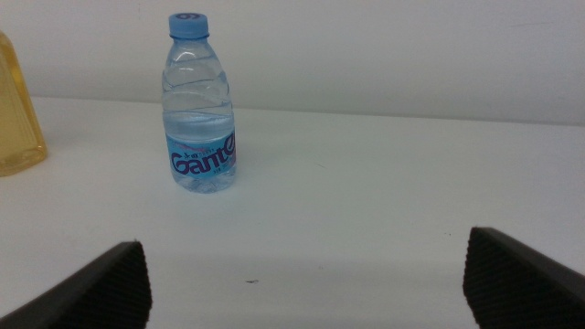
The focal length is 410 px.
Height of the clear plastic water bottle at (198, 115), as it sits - 16.0 centimeters
